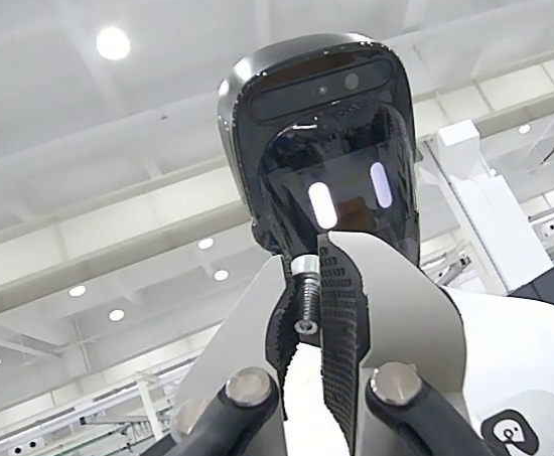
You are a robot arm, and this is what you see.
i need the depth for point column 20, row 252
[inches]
around 200.6 in

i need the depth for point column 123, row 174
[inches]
around 207.9 in

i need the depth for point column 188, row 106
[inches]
around 187.0 in

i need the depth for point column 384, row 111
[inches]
around 15.1 in

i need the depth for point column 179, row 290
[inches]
around 268.8 in

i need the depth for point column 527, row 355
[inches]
around 12.3 in

